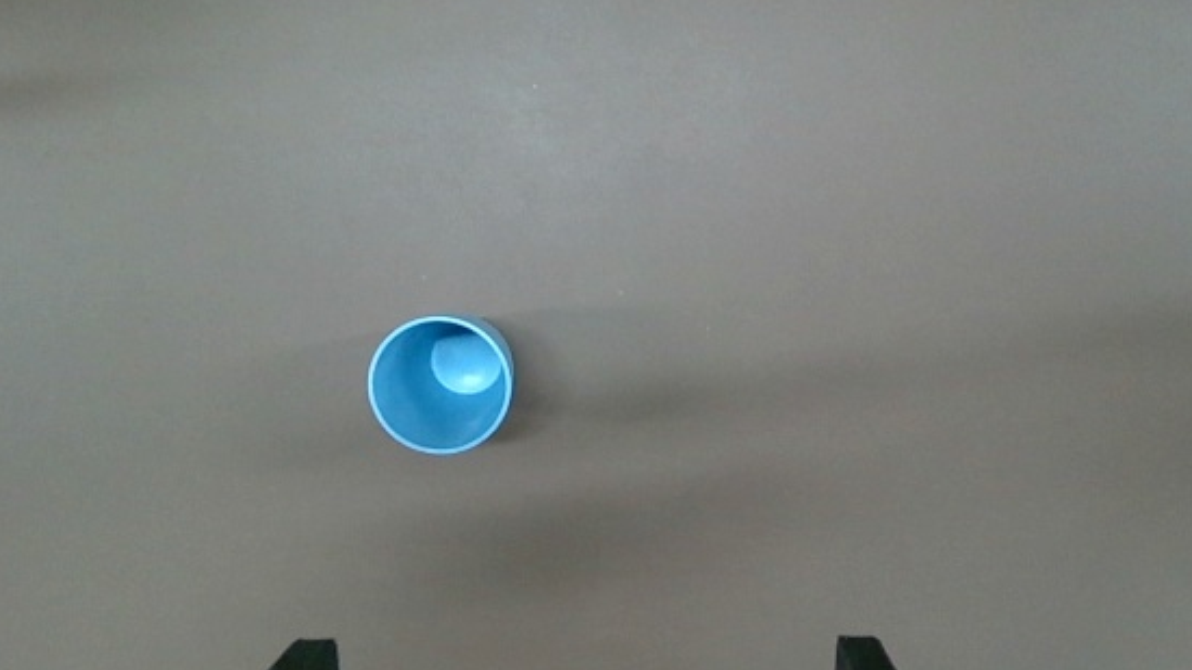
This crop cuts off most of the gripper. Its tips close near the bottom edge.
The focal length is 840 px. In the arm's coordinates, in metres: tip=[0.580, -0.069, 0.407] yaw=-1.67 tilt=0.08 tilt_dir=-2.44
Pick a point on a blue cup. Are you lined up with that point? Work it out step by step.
Blue cup: pixel (443, 369)
Spot straight below the gripper: (593, 341)
Offset right in the image ≈ -0.100 m
Offset up in the image ≈ -0.015 m
Image right, in the arm's axes = (cos(yaw), sin(yaw)) = (cos(-1.67), sin(-1.67)) = (-0.099, -0.995)
Image up, in the arm's axes = (-sin(yaw), cos(yaw)) = (0.995, -0.099)
Move = offset right × image right + offset up × image up = -0.100 × (-0.099, -0.995) + (-0.015) × (0.995, -0.099) = (-0.005, 0.101) m
New position = tip + move = (0.580, -0.069) + (-0.005, 0.101) = (0.575, 0.032) m
Length of the move = √((-0.005)² + 0.101²) = 0.101 m
Lined up (within 0.02 m)? 0.101 ≥ 0.02, so no
